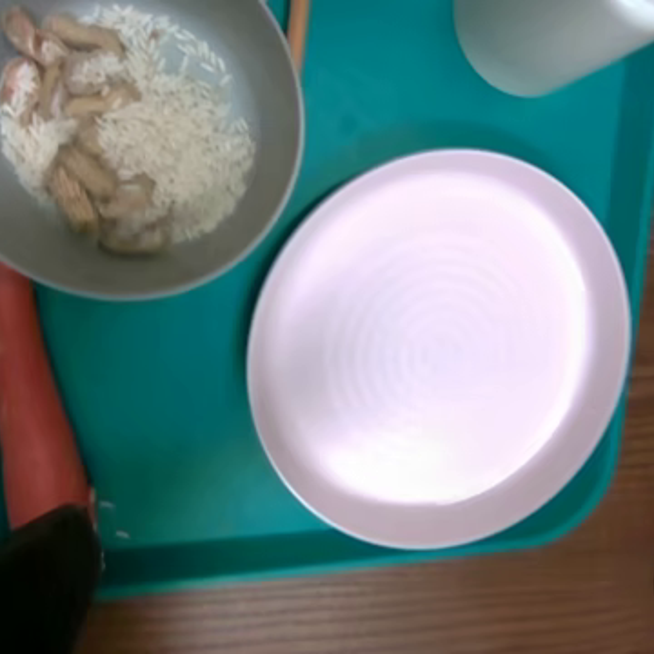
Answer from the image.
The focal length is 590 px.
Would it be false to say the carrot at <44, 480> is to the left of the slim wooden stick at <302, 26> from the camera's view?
no
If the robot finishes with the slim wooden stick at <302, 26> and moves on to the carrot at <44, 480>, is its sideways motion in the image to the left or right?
left
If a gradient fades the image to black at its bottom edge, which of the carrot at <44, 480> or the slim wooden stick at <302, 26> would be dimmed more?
the carrot
